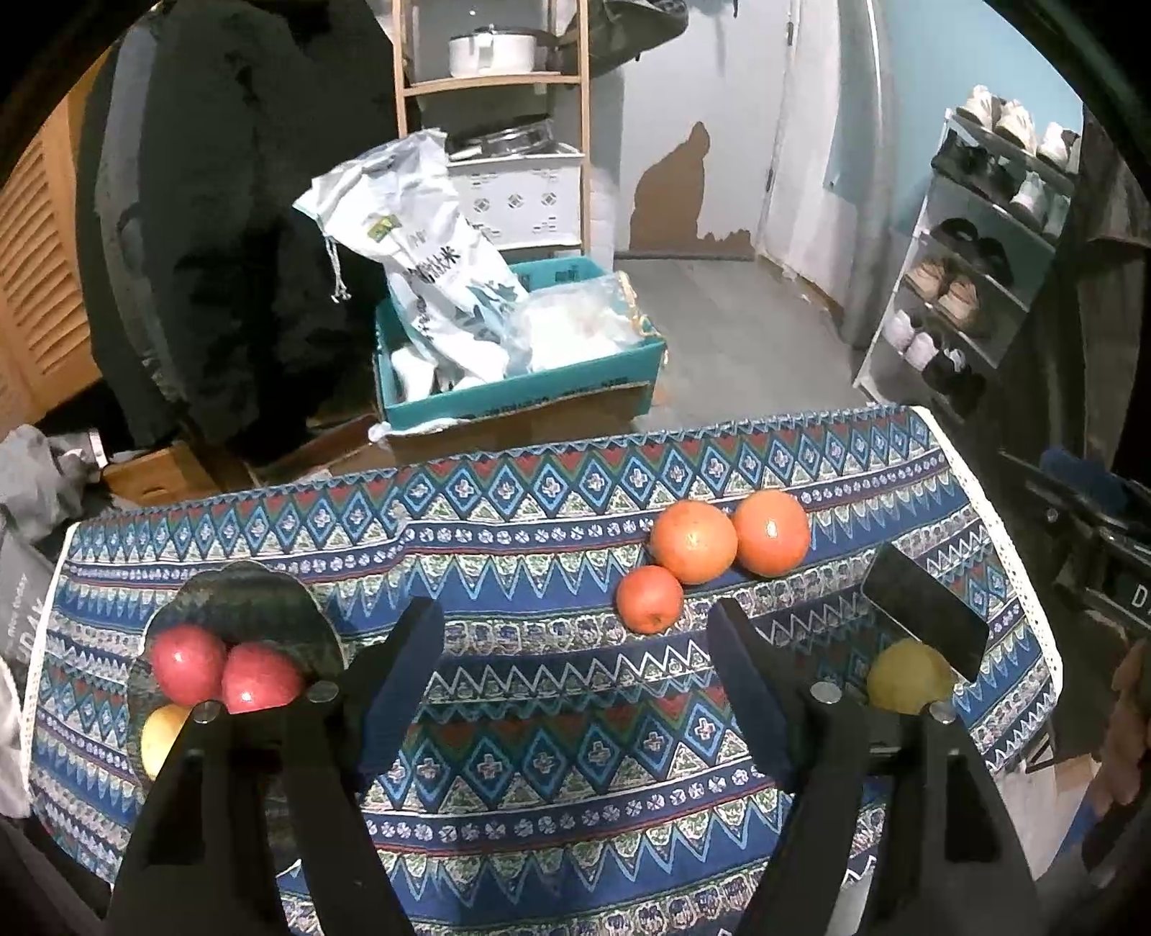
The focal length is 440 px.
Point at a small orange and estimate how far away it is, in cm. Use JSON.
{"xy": [649, 596], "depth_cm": 27.6}
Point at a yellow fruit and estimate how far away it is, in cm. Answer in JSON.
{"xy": [908, 677], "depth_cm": 21.5}
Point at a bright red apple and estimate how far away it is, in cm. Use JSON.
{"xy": [261, 677], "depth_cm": 21.2}
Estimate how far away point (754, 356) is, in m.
1.159
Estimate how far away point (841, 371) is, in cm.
114.7
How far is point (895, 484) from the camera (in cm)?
38.2
